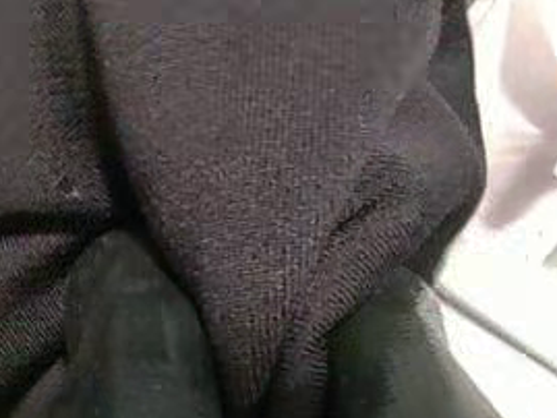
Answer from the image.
Q1. distance camera the spot at pixel <435, 19>
(a) 101 mm
(b) 195 mm
A1. a

Q2. What's the straight distance from the bunched dark brown cloth at pixel <15, 147> over to the spot at pixel <458, 108>?
(a) 113 mm
(b) 57 mm
A2. b

Q3. How far is the spot at pixel <235, 367> to the spot at pixel <290, 176>?
A3. 19 mm.

Q4. How far from the camera would you say the spot at pixel <458, 108> is?
(a) 386 mm
(b) 113 mm
(c) 209 mm
A4. b

Q5. Estimate how far the spot at pixel <435, 19> lies from the spot at pixel <392, 396> in the physical scene.
(a) 50 mm
(b) 164 mm
(c) 296 mm
(d) 91 mm
A5. a

